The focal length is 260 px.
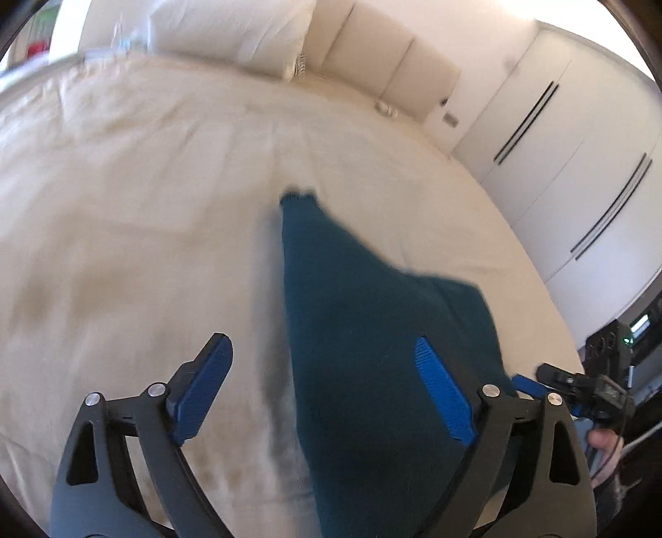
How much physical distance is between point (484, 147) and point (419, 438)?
2468 millimetres

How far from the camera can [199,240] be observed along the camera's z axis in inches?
7.64

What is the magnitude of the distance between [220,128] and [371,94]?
1.484 m

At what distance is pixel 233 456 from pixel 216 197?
22.7 centimetres

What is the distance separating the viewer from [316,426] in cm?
13.6

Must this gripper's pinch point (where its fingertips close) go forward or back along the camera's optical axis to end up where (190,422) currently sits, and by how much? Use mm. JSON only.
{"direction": "back", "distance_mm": 69}

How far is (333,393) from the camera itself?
0.152 metres

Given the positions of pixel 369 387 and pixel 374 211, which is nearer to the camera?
pixel 369 387

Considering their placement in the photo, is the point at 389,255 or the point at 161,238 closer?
the point at 161,238

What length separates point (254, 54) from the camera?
23.99 inches

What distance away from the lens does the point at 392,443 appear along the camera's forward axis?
0.135 m

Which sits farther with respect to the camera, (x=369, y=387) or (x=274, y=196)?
(x=274, y=196)

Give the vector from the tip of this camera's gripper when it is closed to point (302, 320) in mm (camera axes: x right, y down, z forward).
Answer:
(-16, 4, 52)

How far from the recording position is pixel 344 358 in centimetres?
17.0

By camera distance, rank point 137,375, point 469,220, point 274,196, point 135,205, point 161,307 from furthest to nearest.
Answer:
point 469,220 → point 274,196 → point 135,205 → point 161,307 → point 137,375

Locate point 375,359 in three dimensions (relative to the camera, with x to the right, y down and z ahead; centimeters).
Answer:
(3.7, 6.7, 17.5)

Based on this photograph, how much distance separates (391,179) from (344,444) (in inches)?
19.69

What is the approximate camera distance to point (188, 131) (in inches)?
11.46

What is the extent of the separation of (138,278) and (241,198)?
141 mm

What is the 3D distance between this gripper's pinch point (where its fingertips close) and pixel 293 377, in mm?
51

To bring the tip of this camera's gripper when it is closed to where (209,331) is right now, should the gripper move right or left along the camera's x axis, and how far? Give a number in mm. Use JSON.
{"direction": "left", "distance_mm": 76}

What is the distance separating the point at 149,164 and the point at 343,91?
1.257 meters

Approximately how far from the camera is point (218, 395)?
129 millimetres

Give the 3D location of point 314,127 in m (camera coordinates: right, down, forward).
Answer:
(-0.025, -0.321, 0.525)

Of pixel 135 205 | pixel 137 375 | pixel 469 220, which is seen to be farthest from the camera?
pixel 469 220

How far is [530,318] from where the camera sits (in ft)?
1.474

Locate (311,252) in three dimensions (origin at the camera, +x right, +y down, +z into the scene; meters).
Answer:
(-0.012, -0.013, 0.224)
